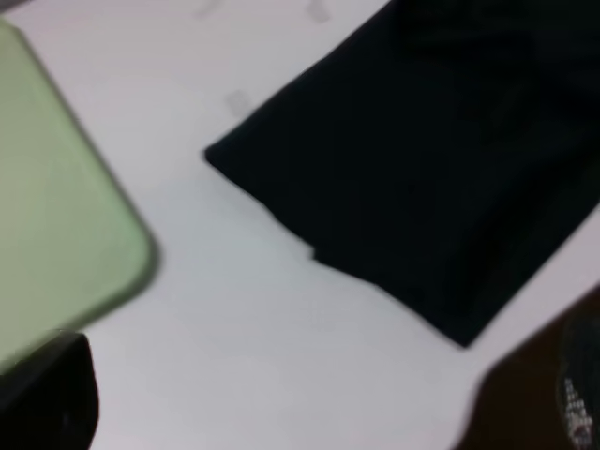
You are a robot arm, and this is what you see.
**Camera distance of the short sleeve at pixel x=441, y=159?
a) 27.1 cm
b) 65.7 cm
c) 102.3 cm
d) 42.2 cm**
d

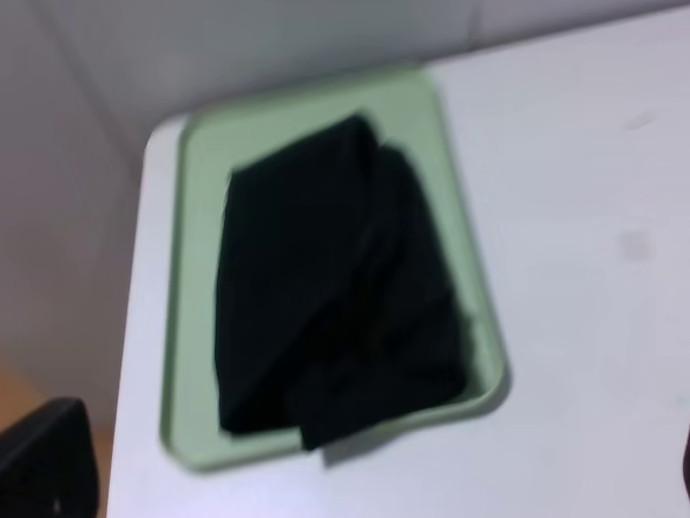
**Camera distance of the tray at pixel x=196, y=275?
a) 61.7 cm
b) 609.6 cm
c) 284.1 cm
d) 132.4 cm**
a

